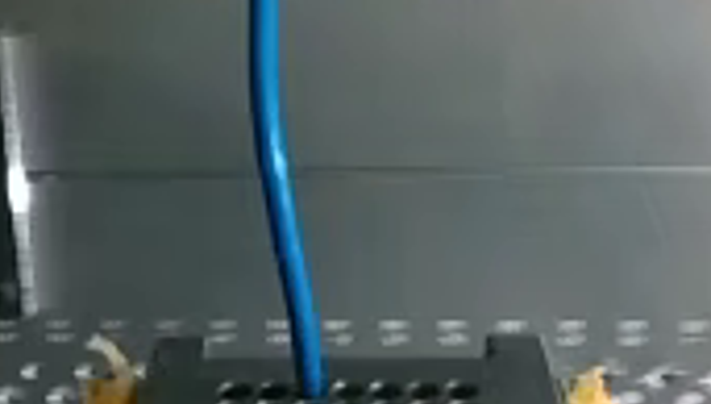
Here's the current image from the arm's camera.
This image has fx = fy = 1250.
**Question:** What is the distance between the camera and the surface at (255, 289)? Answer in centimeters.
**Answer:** 43.2 cm

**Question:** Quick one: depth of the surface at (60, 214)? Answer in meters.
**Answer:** 0.434 m

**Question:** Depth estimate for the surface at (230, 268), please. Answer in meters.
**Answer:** 0.431 m

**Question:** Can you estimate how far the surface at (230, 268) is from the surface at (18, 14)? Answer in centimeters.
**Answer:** 11.2 cm

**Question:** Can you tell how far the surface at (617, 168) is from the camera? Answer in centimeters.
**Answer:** 41.3 cm

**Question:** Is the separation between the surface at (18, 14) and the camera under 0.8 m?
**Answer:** yes

